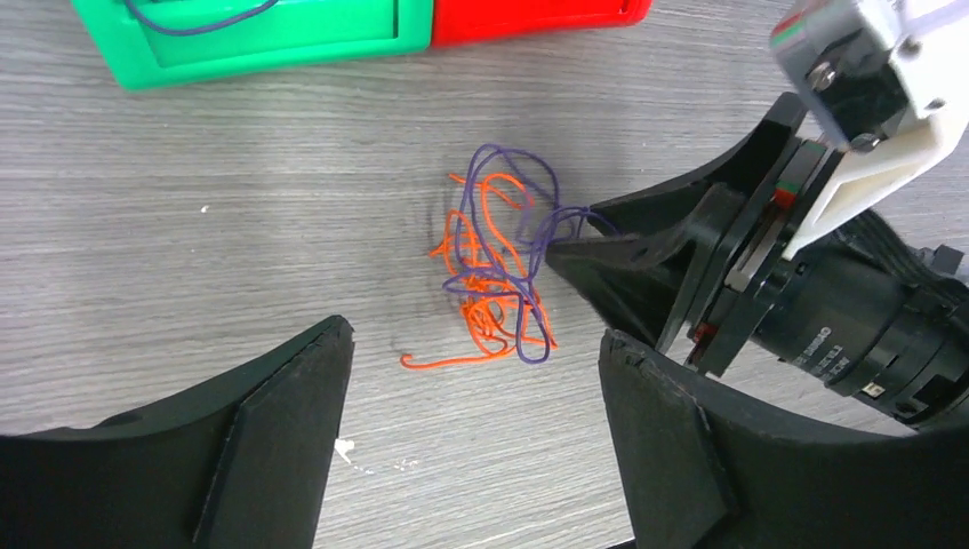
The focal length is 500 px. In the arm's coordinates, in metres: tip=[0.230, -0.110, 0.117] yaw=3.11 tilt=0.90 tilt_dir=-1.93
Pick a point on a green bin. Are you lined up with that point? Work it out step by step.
Green bin: pixel (307, 31)
Where the gripper would land if lowered straight down: (396, 304)
Gap right in the image: about -0.043 m
Gap up in the image: about 0.112 m
Image right, in the arm's axes = (cos(yaw), sin(yaw)) = (cos(3.11), sin(3.11)) = (-1.000, 0.032)
Image up, in the arm's axes = (-sin(yaw), cos(yaw)) = (-0.032, -1.000)
Move = gap right * image right + gap up * image up = -0.043 * (-1.000, 0.032) + 0.112 * (-0.032, -1.000) = (0.039, -0.113) m
Target = tip + move = (0.230, -0.110) + (0.039, -0.113) = (0.269, -0.223) m
Length of the move = sqrt(0.039^2 + (-0.113)^2) = 0.120 m
Lined up (within 0.02 m)? 0.120 >= 0.02, so no
